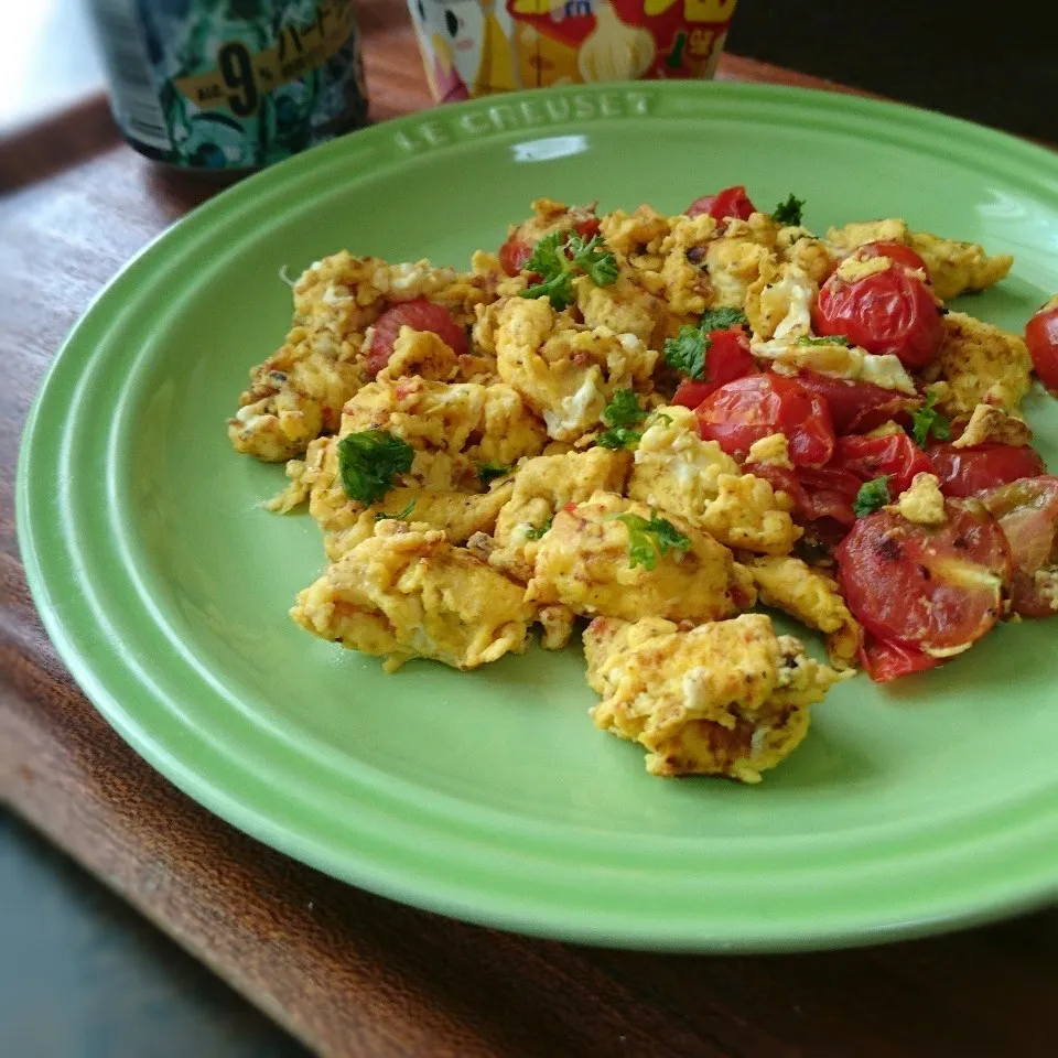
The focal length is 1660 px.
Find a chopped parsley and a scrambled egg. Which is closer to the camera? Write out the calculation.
Chopped parsley: pixel (567, 265), depth ≈ 34.6 cm
Scrambled egg: pixel (586, 474), depth ≈ 31.2 cm
Comparison: 31.2 < 34.6
Closer to the camera: scrambled egg
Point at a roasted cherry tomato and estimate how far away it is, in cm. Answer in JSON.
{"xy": [927, 576], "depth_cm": 29.3}
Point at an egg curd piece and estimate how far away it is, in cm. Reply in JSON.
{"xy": [334, 347], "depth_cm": 34.9}
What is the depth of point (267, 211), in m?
0.38
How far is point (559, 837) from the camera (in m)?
0.26
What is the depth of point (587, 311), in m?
0.34
